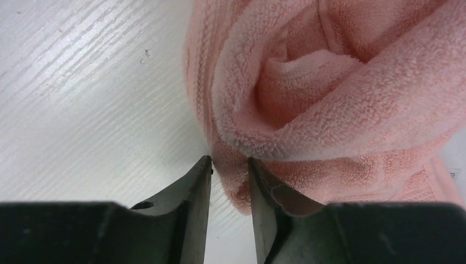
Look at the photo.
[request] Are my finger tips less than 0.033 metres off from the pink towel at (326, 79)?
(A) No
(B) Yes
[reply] A
